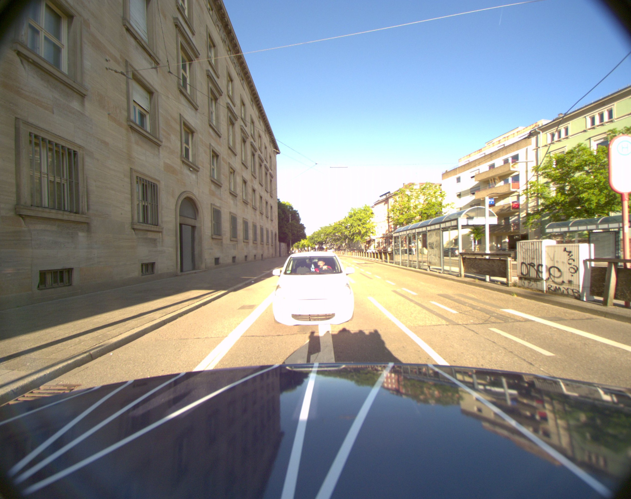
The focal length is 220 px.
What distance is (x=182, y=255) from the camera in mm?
12559

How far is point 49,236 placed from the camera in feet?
20.2

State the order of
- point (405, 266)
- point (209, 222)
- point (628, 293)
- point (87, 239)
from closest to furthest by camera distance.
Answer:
1. point (628, 293)
2. point (87, 239)
3. point (209, 222)
4. point (405, 266)

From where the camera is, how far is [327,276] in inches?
219

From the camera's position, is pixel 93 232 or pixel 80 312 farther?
pixel 93 232

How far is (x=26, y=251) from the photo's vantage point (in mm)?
5661

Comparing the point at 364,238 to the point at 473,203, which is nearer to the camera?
the point at 473,203

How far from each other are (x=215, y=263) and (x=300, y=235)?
47.2 m

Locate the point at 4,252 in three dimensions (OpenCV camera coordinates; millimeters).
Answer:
(-7424, 12, 5272)

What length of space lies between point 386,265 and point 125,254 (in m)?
16.3

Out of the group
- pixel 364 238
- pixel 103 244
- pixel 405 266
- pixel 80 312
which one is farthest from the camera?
pixel 364 238

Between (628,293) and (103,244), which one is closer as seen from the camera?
(628,293)

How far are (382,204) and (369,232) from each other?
983 cm

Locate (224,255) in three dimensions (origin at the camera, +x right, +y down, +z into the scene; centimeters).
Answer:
(-732, 29, 1764)

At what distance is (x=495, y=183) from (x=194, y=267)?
4350cm

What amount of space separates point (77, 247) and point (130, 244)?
1.97 m

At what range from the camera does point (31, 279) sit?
226 inches

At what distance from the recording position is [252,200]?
996 inches

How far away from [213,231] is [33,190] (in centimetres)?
979

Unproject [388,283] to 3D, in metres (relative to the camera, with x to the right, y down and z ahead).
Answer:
(3.30, 1.42, 10.12)

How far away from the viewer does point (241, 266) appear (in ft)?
64.4

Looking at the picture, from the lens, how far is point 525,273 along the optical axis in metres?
6.53

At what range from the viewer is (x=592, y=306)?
517cm
